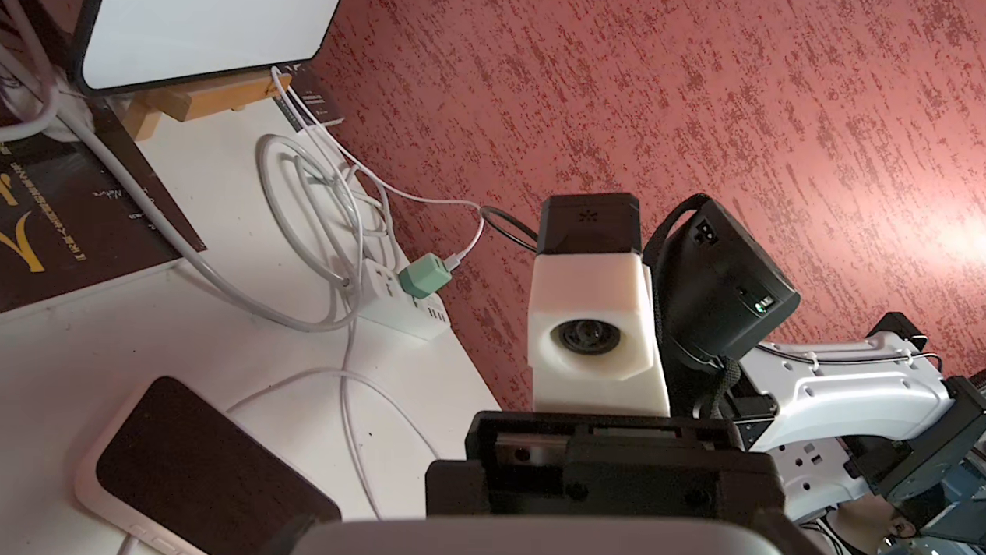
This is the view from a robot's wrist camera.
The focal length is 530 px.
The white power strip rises 0.030 m from the table.
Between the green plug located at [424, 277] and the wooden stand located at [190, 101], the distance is 0.288 m.
